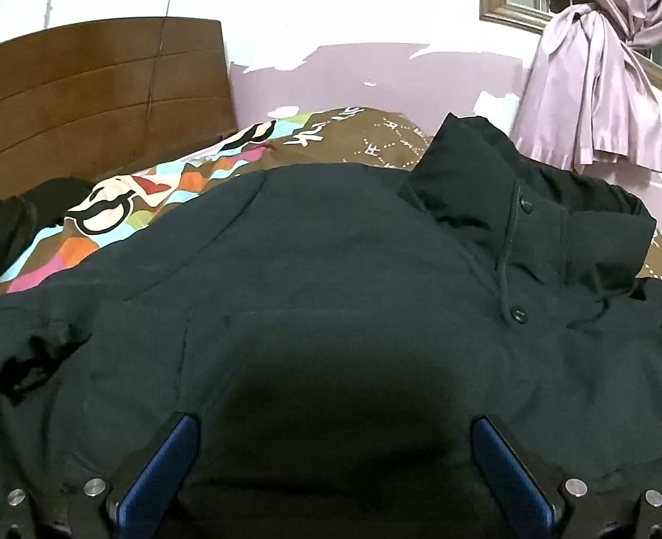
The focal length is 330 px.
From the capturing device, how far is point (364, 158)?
0.575 meters

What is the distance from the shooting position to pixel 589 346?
0.144 metres

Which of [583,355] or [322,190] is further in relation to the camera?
[322,190]

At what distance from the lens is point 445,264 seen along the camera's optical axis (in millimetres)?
181

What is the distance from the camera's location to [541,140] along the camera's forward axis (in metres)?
0.726

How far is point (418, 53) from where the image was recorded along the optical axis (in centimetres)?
80.9

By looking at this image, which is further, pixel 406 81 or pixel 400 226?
pixel 406 81

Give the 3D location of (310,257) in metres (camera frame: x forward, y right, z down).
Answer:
(0.173, -0.011, -0.006)

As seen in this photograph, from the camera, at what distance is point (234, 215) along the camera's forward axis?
8.01 inches

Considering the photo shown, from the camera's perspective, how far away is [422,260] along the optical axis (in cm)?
17.9

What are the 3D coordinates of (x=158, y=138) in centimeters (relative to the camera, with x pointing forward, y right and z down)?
(81.8, -50.1, -40.8)

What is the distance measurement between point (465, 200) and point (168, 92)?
96.1 centimetres

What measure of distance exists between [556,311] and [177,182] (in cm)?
58.6

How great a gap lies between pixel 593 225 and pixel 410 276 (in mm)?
176

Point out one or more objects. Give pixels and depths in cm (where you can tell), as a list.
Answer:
- patterned bedspread (154,187): 53.1 cm
- black padded jacket (341,283)

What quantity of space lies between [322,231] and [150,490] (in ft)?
0.514

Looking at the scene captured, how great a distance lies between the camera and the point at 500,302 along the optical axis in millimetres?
171

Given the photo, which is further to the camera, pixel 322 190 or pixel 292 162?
pixel 292 162
